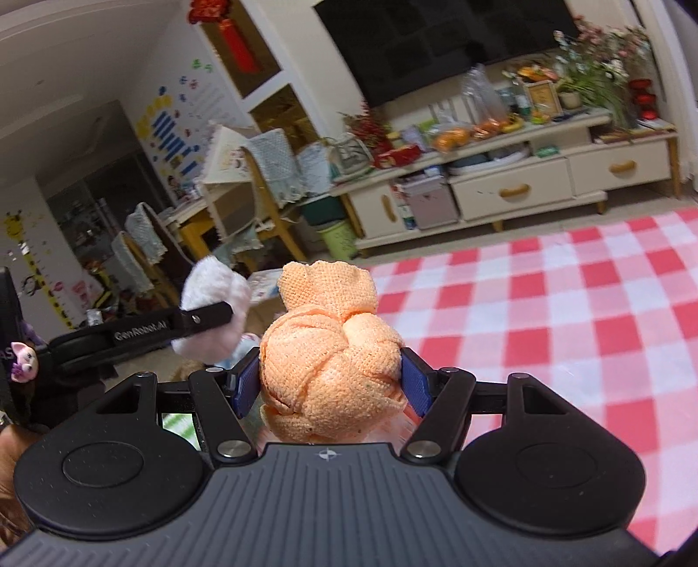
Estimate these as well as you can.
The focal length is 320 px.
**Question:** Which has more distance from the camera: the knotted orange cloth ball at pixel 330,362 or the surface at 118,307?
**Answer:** surface at 118,307

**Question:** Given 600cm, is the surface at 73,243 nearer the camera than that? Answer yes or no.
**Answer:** yes

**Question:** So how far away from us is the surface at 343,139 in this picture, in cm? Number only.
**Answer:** 145.8

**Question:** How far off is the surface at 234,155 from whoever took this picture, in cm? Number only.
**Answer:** 152.6

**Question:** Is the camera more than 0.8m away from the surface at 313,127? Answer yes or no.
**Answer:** yes

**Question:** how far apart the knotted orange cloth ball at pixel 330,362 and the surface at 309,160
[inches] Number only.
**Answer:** 67.5

